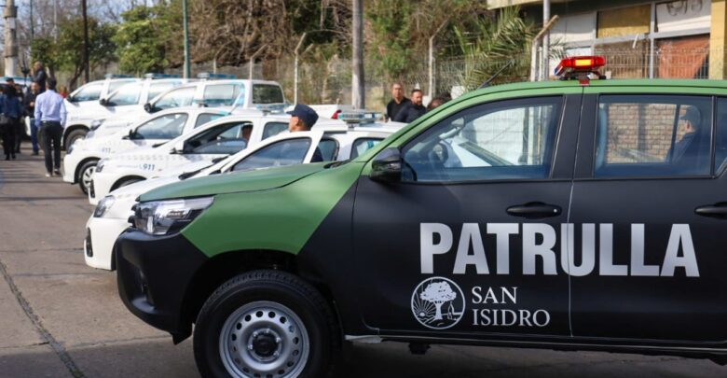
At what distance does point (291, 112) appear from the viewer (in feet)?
33.6

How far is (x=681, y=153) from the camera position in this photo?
199 inches

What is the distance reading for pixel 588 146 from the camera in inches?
199

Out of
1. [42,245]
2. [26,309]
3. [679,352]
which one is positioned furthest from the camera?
[42,245]

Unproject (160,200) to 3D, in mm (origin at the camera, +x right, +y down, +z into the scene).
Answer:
(-1175, 65, 5516)

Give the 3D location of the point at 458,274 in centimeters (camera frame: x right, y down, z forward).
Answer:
(50, 45, 504)

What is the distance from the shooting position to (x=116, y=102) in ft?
73.6

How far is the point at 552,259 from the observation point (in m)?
4.94

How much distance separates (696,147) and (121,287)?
3371 millimetres

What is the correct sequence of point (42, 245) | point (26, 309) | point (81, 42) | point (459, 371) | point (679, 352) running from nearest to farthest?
1. point (679, 352)
2. point (459, 371)
3. point (26, 309)
4. point (42, 245)
5. point (81, 42)

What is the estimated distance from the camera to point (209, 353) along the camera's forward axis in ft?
17.4

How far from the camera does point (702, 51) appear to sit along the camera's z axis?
1755 cm

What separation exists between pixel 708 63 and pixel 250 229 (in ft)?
45.4

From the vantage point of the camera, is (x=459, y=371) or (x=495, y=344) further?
(x=459, y=371)

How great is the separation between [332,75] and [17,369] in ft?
65.3

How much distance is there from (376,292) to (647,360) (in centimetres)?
246

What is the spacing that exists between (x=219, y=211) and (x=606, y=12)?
16757 mm

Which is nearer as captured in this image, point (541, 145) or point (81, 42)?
point (541, 145)

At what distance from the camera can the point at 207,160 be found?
11.3 metres

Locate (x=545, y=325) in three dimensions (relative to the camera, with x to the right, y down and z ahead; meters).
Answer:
(0.96, 0.71, 4.99)

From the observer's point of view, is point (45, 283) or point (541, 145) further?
point (45, 283)

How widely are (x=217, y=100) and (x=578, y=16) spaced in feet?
26.9

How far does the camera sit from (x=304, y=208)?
518 cm
